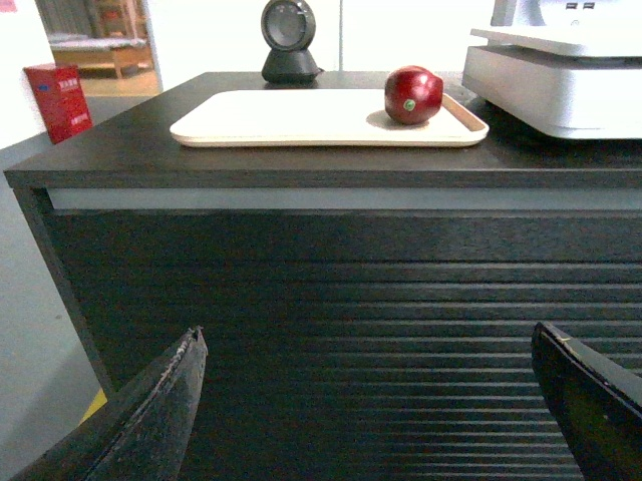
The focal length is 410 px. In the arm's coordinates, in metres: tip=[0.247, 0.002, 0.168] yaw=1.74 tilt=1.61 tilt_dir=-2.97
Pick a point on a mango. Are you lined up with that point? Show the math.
Mango: pixel (412, 95)
Where the gripper would land if it went straight down: (358, 456)
Error right in the image ~ 0.075 m
Error up in the image ~ 0.350 m
Image right, in the arm's axes = (cos(yaw), sin(yaw)) = (cos(1.74), sin(1.74)) = (-0.168, 0.986)
Image up, in the arm's axes = (-sin(yaw), cos(yaw)) = (-0.986, -0.168)
Move = error right * image right + error up * image up = 0.075 * (-0.168, 0.986) + 0.350 * (-0.986, -0.168) = (-0.358, 0.015) m
Goal = tip + move = (0.247, 0.002) + (-0.358, 0.015) = (-0.111, 0.017) m
Length of the move = sqrt((-0.358)**2 + 0.015**2) = 0.358 m
Lined up (within 0.02 m)? 0.358 >= 0.02, so no
